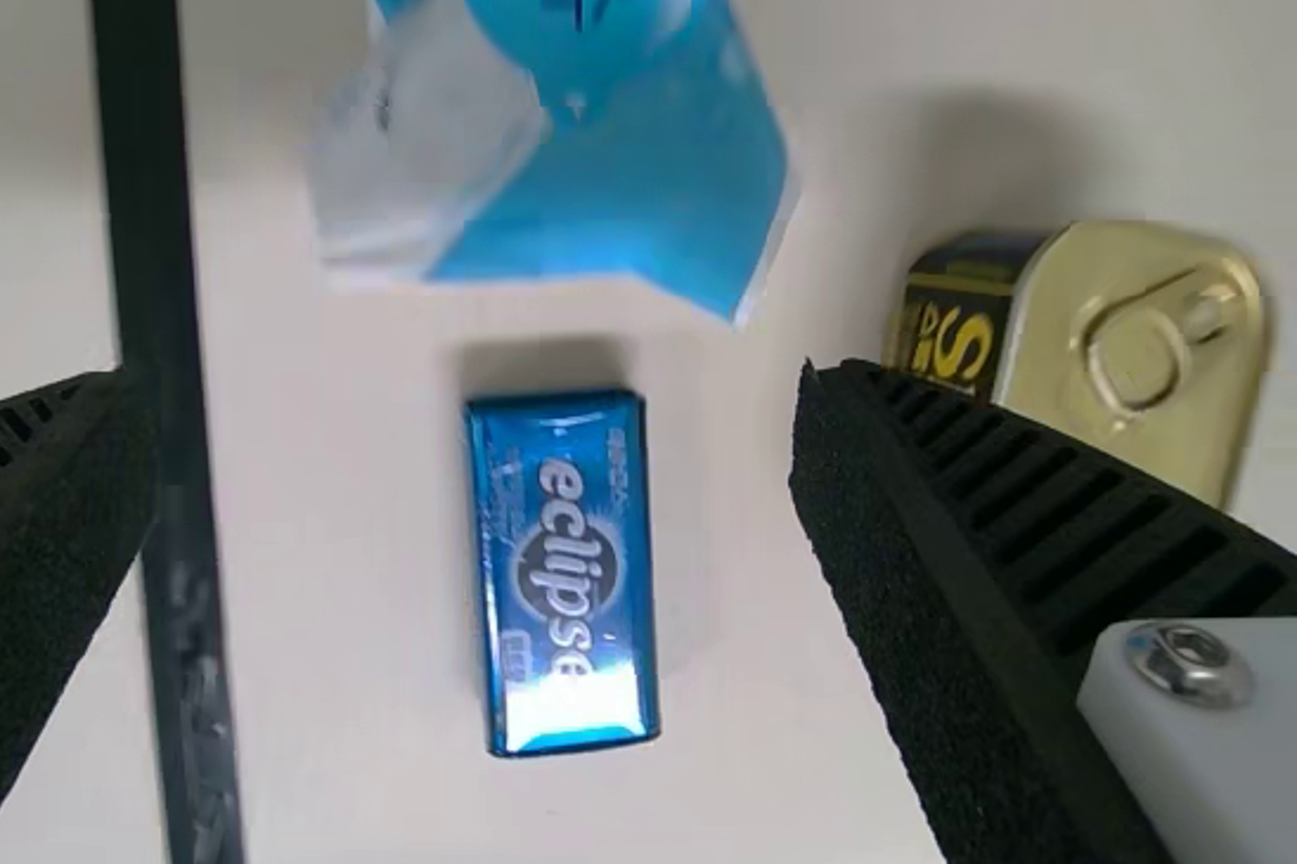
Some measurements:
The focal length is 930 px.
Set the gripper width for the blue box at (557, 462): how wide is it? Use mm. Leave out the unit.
37
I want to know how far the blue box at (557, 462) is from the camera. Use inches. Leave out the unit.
7.8
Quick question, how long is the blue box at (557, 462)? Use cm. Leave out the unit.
7.8
